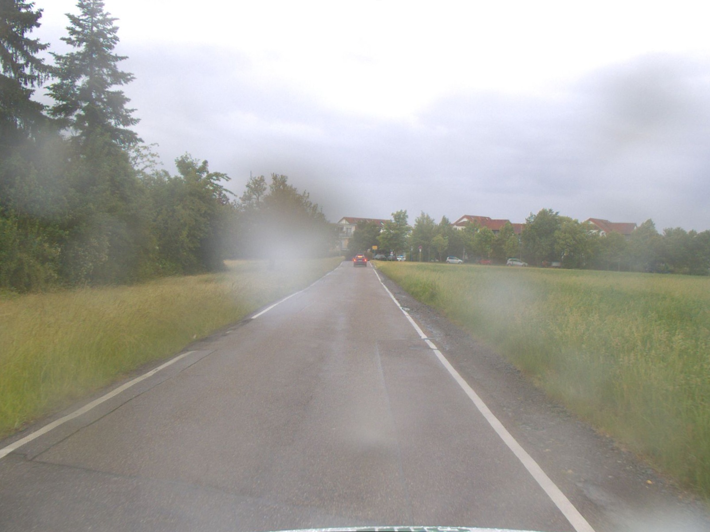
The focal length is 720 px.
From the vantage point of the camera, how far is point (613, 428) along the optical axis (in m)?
6.71

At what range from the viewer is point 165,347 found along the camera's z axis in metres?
12.7

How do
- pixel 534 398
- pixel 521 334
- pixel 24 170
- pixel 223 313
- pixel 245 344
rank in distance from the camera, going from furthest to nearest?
pixel 24 170, pixel 223 313, pixel 245 344, pixel 521 334, pixel 534 398

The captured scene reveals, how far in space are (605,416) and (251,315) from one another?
14126 mm

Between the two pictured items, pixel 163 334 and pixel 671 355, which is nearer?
pixel 671 355

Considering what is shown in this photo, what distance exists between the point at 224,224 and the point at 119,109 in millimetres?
16281

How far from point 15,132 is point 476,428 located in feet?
101

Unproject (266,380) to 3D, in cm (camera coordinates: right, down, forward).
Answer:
(-112, 138, 913)

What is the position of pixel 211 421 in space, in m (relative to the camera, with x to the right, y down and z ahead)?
(-1.37, 1.42, 6.90)

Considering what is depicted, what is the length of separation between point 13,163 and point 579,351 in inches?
1002

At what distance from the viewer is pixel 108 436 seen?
633cm

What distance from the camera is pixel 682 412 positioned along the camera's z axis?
6.17 m

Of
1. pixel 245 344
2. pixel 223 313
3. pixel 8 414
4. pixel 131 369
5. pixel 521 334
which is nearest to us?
pixel 8 414

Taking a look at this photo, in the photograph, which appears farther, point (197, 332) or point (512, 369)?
point (197, 332)

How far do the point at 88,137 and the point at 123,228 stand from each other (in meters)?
4.98

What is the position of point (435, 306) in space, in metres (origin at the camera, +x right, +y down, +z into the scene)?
(2.70, 1.29, 23.99)

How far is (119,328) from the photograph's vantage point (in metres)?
11.0

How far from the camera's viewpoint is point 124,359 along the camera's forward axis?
10655mm

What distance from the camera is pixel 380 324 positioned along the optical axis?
17.3 m

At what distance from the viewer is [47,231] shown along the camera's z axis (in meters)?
29.1

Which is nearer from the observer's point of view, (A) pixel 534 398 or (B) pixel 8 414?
(B) pixel 8 414

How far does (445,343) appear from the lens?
13897 mm

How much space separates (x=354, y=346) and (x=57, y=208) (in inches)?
830
